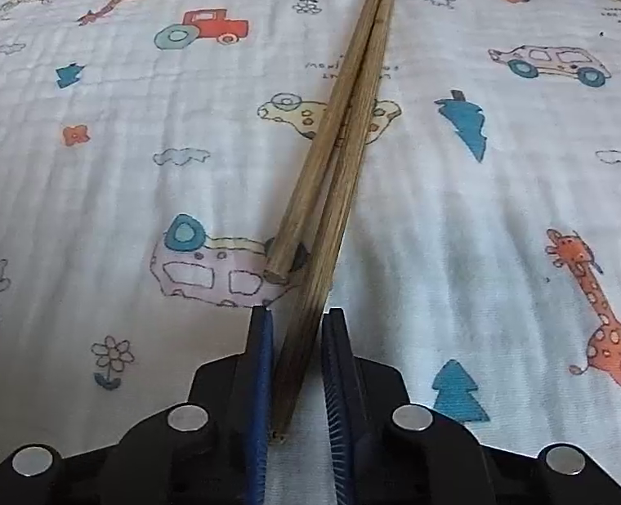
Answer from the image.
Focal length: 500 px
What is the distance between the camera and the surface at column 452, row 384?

4.8 inches

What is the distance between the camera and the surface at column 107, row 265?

5.8 inches

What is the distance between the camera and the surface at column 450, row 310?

5.3 inches

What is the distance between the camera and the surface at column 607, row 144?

6.5 inches

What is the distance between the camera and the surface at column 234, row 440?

3.1 inches

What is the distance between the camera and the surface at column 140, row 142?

6.9 inches

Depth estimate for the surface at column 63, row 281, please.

5.7 inches

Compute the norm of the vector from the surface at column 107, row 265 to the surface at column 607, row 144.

7.2 inches

